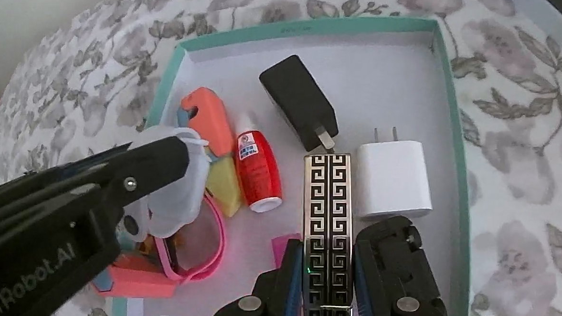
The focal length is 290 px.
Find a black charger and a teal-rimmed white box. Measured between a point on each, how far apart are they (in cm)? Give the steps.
Black charger: pixel (298, 102), depth ≈ 17.6 cm
Teal-rimmed white box: pixel (456, 102), depth ≈ 17.0 cm
Offset in the image plane ≈ 9.9 cm
Depth offset = 17.6 - 17.0 = 0.6 cm
Distance = sqrt(offset in the image plane^2 + depth offset^2) = sqrt(9.9^2 + 0.6^2) = 9.9 cm
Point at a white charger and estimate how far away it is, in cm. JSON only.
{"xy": [394, 183], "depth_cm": 16.1}
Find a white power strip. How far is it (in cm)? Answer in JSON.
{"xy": [539, 2], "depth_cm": 20.3}
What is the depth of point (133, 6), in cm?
34.8
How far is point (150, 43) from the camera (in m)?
0.293
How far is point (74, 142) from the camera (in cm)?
26.4
